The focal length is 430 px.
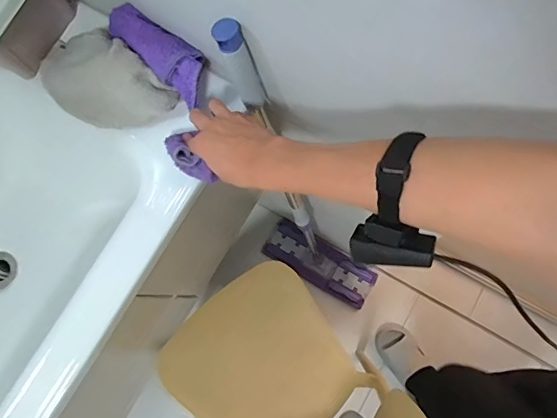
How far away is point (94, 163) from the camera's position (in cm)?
72.5

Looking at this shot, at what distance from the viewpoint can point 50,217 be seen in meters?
0.72

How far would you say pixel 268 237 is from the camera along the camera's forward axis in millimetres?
1269

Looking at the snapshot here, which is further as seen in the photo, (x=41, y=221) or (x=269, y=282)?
(x=269, y=282)

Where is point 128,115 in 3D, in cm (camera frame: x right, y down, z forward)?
(-19.3, -12.1, 54.9)

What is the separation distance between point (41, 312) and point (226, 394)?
0.37 meters

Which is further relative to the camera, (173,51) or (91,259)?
(91,259)

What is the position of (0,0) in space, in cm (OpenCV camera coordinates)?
(-31.7, -23.8, 48.8)

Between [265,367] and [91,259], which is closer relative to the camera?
[91,259]

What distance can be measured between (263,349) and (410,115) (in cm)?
60.7

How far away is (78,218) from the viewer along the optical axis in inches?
28.88

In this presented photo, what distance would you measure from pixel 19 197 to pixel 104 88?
0.947 feet

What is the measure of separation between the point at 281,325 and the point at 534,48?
69.7cm

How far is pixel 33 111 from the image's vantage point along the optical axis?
26.55 inches

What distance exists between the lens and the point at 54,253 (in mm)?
720

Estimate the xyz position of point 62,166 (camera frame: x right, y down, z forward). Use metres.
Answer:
(-0.359, -0.071, 0.712)

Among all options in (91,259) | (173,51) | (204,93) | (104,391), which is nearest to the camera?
(173,51)

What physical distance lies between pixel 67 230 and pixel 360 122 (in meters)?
0.53

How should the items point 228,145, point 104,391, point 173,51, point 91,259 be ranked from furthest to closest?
point 104,391 → point 91,259 → point 173,51 → point 228,145

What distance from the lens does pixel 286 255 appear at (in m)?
1.27

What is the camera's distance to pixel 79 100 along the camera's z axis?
1.786 feet

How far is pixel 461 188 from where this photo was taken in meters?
0.29

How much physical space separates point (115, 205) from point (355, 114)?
468 mm
